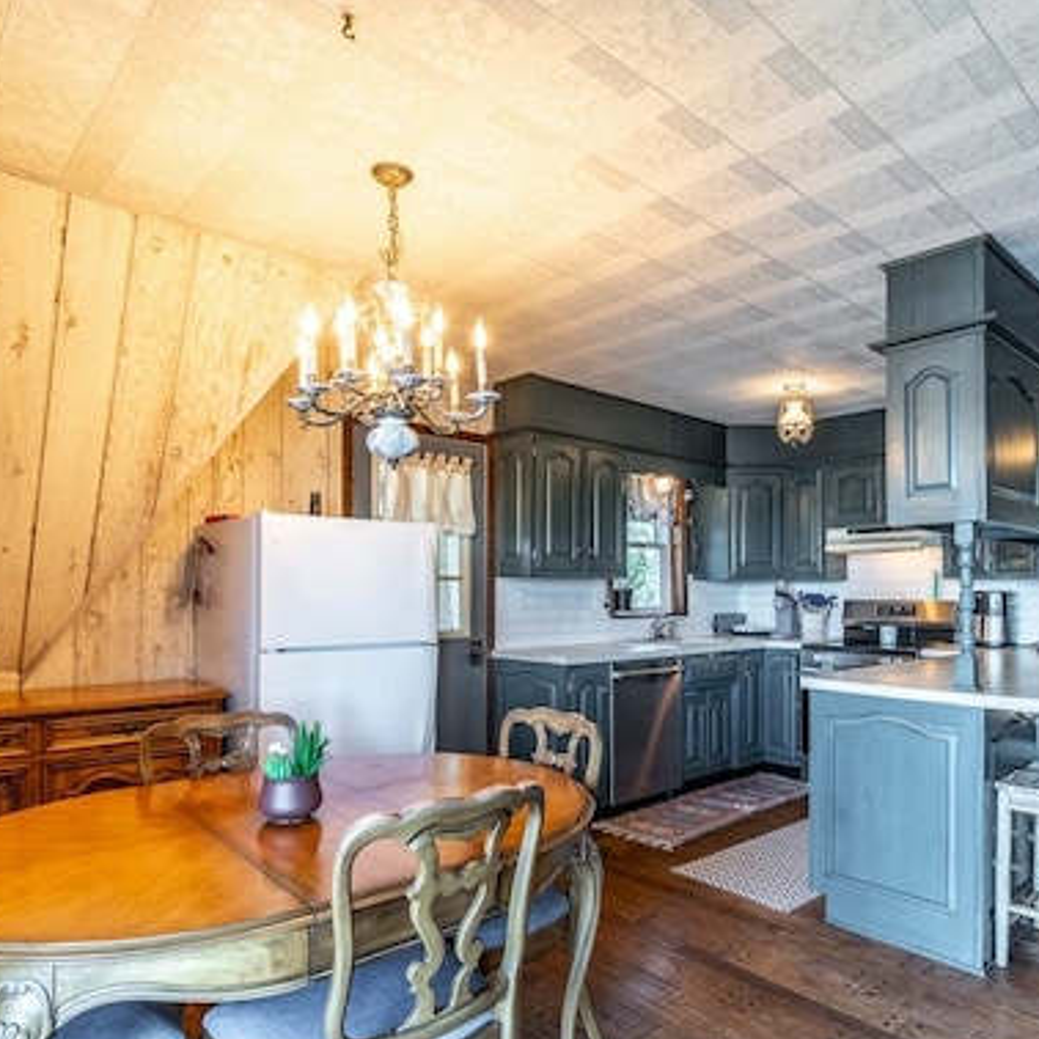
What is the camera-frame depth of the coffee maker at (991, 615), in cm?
510.9
